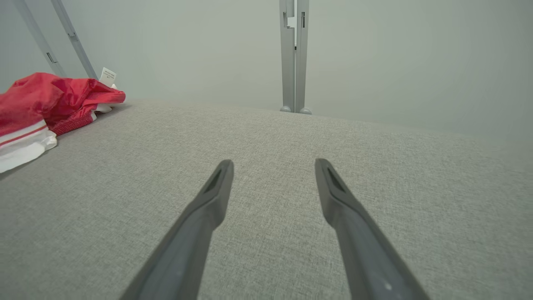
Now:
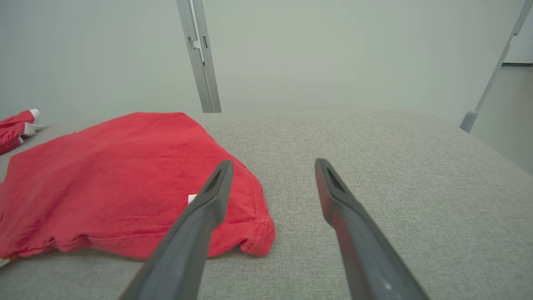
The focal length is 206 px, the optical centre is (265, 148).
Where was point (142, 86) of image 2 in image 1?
[224, 69]
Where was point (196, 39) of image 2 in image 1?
[293, 15]
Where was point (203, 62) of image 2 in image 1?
[295, 47]
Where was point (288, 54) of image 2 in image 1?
[417, 42]
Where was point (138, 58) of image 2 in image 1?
[225, 37]
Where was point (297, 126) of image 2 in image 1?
[455, 173]
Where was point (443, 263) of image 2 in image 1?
out of view
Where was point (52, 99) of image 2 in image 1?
[143, 73]
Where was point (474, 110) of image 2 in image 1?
out of view
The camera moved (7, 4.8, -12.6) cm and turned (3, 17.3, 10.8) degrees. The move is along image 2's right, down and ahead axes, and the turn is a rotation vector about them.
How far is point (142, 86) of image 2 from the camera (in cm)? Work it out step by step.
In image 1: (224, 69)
Lens distortion: small
With the camera's turn undone = (224, 69) rotated by (-3, -17.3, -10.8) degrees = (139, 88)
Parallax in x = 139 - 142 = -3 px, too small to triangulate
Depth by eye ≈ 75.6 cm
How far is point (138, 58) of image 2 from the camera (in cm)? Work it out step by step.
In image 1: (225, 37)
Lens distortion: small
With the camera's turn undone = (225, 37) rotated by (-3, -17.3, -10.8) degrees = (134, 54)
Parallax in x = 134 - 138 = -4 px, too small to triangulate
Depth by eye ≈ 70.3 cm
